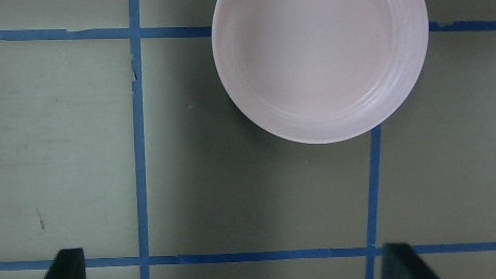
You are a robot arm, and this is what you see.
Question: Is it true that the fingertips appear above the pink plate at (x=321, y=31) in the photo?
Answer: no

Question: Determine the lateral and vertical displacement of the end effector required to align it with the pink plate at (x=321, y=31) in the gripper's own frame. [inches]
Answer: right by 4.3 inches / up by 2.8 inches

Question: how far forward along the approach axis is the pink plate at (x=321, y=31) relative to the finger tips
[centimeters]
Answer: about 31.9 centimeters

